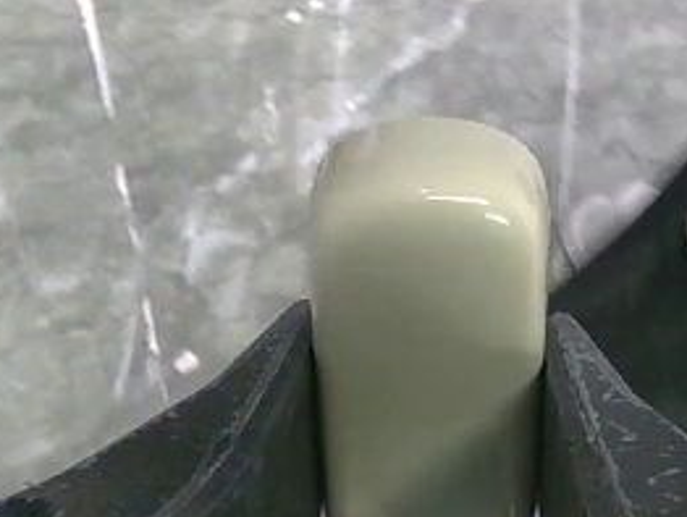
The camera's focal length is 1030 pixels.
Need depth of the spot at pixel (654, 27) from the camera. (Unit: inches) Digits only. 17.5
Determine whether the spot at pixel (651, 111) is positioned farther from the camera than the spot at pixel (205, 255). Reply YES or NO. YES
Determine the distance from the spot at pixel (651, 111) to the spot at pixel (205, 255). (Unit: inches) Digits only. 8.5
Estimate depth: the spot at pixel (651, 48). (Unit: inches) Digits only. 17.3
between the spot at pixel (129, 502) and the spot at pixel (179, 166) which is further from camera spot at pixel (179, 166)
